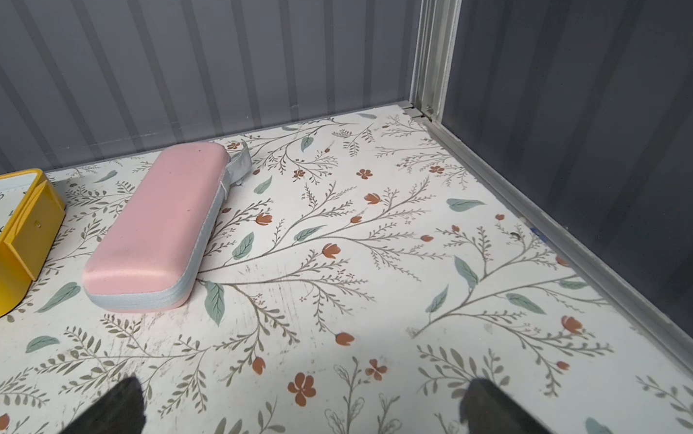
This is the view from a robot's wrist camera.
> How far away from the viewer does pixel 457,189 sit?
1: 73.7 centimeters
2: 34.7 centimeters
2
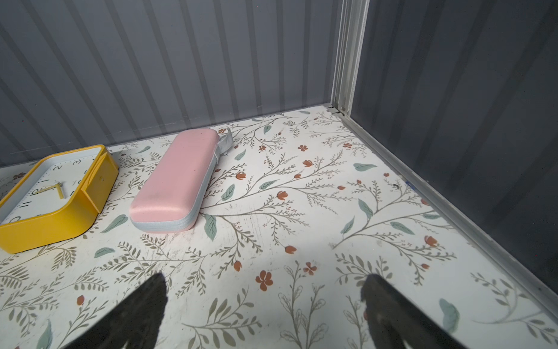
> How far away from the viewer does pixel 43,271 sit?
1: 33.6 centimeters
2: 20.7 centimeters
2
